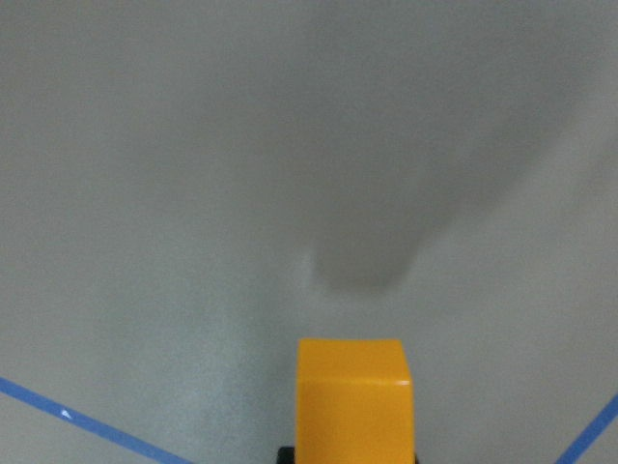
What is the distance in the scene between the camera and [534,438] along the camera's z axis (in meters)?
0.26

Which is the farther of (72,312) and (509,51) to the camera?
(72,312)

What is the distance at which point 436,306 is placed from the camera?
0.24 metres

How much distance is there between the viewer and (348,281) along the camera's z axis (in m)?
0.24

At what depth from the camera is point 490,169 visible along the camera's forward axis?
22.0 cm

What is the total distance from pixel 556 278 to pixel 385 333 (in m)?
0.10

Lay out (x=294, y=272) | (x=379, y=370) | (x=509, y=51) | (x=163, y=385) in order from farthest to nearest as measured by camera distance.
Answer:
1. (x=163, y=385)
2. (x=294, y=272)
3. (x=509, y=51)
4. (x=379, y=370)

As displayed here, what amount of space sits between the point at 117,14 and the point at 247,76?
6.6 centimetres

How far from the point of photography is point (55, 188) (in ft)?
0.76

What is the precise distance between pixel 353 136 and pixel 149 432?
214 mm

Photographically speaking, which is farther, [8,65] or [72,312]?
[72,312]

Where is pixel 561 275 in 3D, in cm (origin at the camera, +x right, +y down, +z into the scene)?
(13.2, 2.3, 23.5)

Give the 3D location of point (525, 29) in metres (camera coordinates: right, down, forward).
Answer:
(0.098, -0.091, 0.202)

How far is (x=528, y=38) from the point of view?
0.20m

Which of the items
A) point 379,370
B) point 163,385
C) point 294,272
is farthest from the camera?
point 163,385

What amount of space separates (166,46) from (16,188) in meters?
0.11

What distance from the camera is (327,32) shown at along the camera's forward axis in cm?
20.5

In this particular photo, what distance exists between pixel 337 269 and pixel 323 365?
0.10m

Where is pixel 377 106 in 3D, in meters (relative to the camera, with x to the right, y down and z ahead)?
(0.032, -0.059, 0.214)

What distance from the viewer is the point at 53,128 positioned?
0.22m

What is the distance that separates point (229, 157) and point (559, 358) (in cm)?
21.1

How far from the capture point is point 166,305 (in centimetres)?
24.8

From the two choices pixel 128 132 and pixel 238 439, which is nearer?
pixel 128 132
